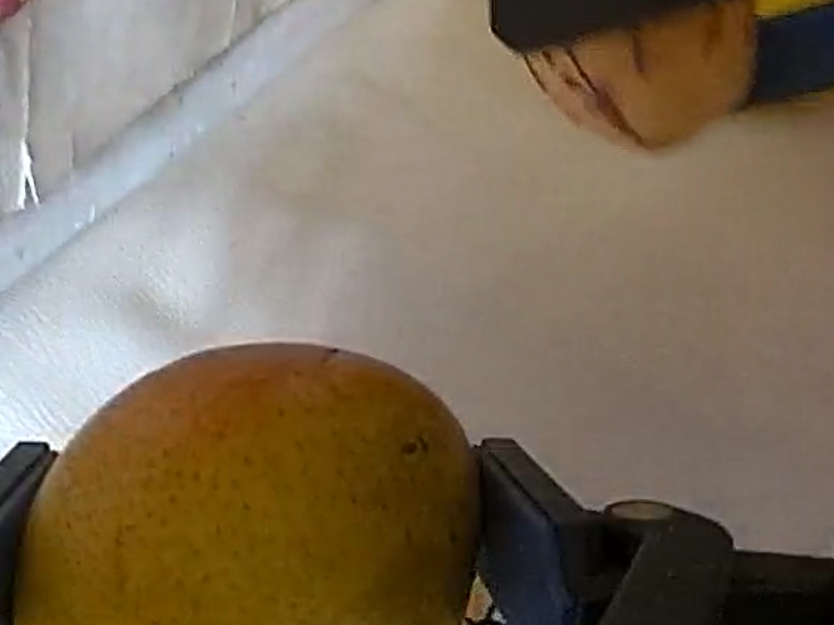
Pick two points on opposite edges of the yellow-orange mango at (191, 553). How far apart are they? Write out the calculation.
Actual size ~ 4.9 cm
Edge pixels: (21, 553), (473, 553)
Size in the image = 473 - 21 = 452 px
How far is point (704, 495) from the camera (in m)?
0.24
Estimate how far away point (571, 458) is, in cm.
24.2
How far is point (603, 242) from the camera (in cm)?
31.0
